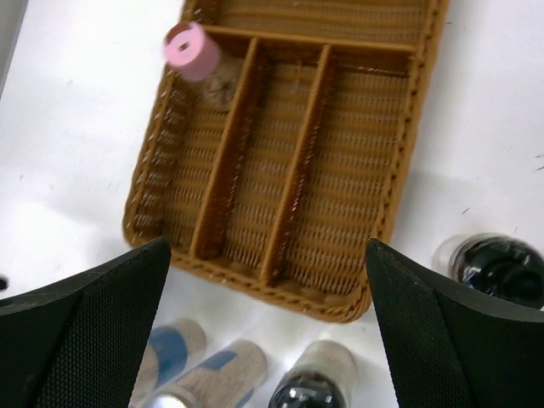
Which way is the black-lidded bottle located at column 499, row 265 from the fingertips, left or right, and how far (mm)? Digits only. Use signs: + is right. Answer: 154
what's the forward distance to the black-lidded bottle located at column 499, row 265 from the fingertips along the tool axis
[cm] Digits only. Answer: 3.0
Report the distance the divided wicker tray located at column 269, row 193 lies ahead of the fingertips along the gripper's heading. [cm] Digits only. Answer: 18.1
